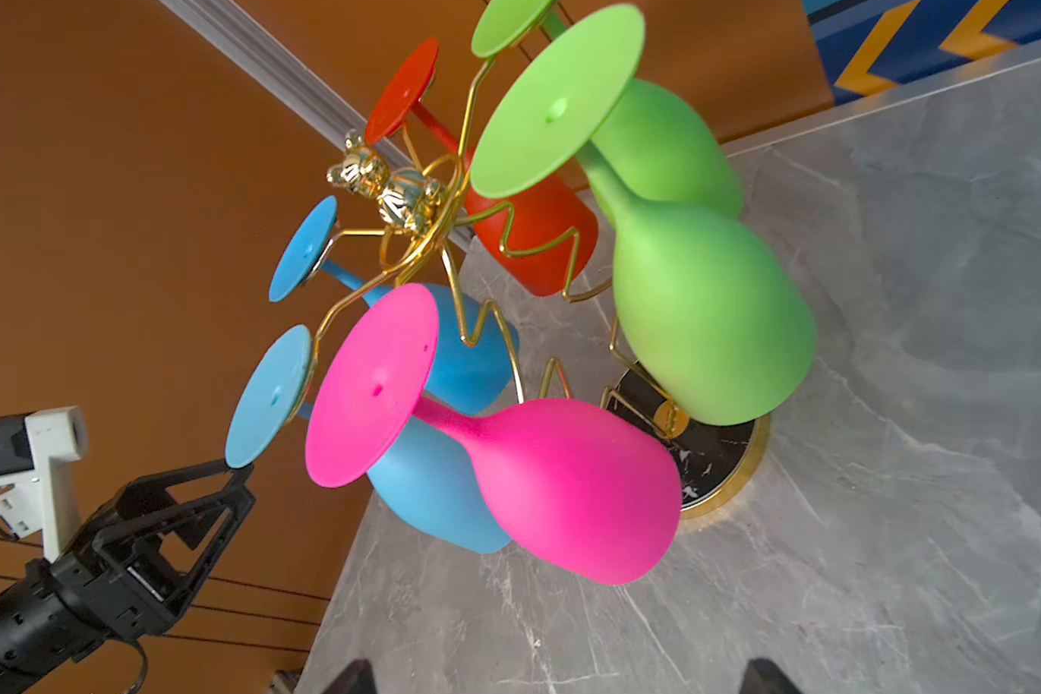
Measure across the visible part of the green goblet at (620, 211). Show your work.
Real size ≈ 18.0 cm
Opposite edges: (534, 60), (740, 422)
Size in pixels = √((740 - 534)² + (422 - 60)²) = 417 px
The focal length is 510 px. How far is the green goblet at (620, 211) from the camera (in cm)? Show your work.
Depth = focal length × real size / size in pixels = 510 × 18.0 / 417 = 22.0 cm
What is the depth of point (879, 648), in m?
0.31
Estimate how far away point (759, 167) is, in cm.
52.5
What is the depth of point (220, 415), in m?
0.69
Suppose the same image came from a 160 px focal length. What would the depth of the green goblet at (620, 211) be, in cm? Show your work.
Depth = focal length × real size / size in pixels = 160 × 18.0 / 417 = 6.9 cm
